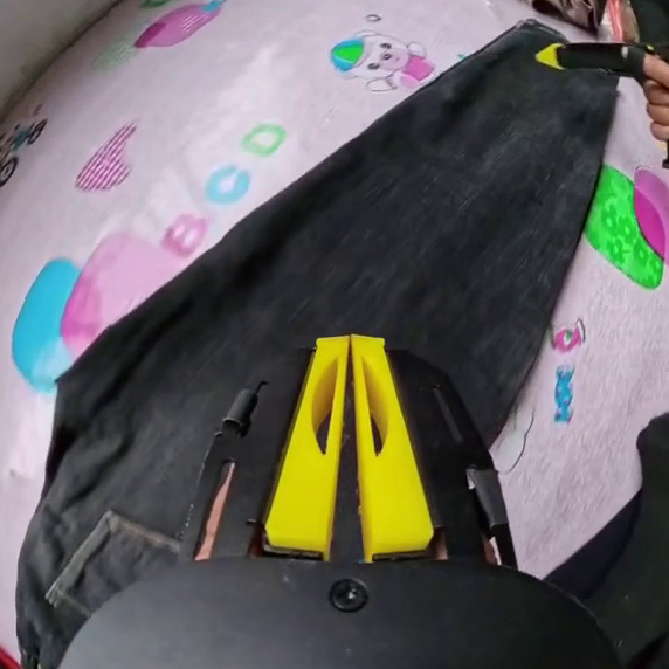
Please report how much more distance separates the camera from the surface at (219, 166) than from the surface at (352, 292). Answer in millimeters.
37 mm
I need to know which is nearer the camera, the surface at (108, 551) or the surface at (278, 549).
the surface at (278, 549)
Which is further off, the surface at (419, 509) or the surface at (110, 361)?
the surface at (110, 361)
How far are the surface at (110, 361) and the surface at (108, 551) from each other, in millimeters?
169 mm
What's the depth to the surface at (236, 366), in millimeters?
235 mm
